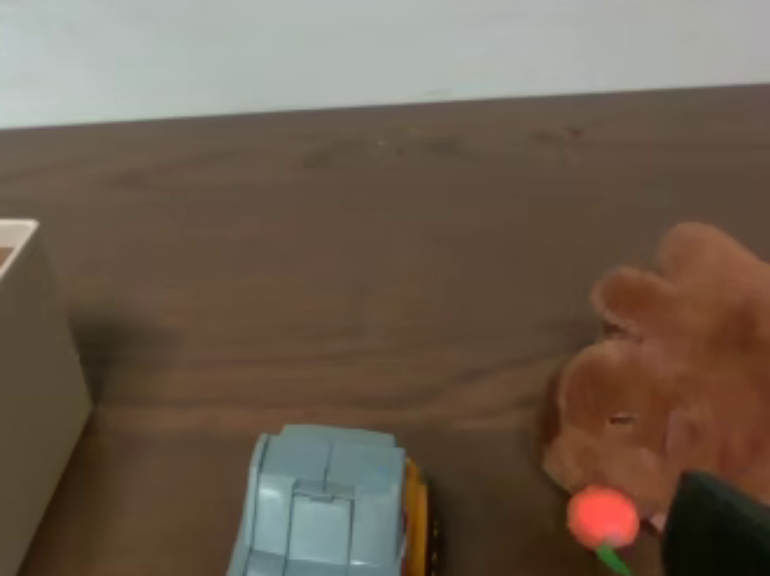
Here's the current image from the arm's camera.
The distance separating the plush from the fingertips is 20.3 centimeters.
